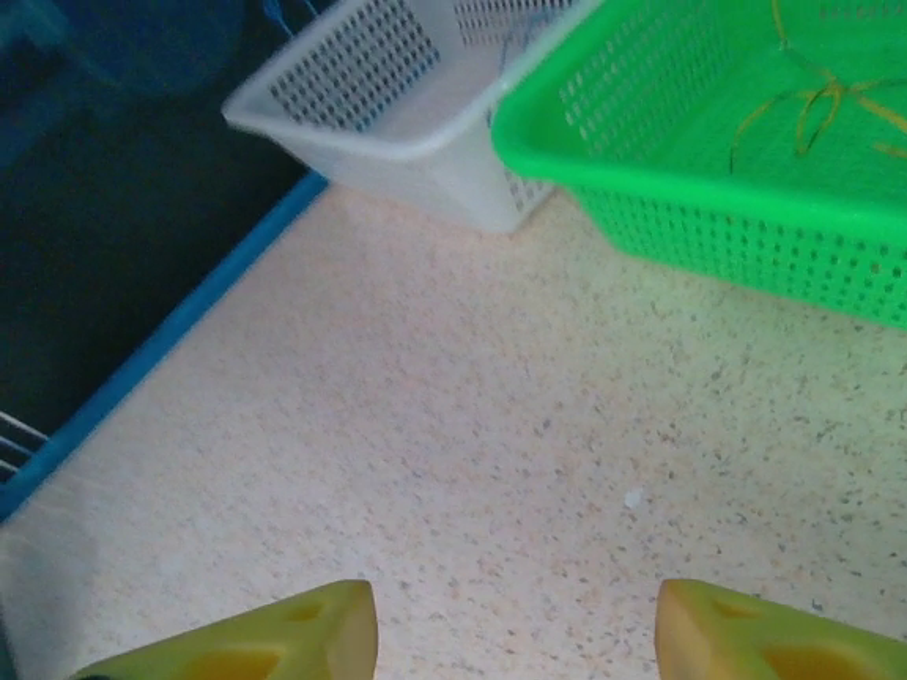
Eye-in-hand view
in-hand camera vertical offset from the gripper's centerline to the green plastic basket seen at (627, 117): up 53 mm
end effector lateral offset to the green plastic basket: right 69 mm
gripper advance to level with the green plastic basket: 329 mm
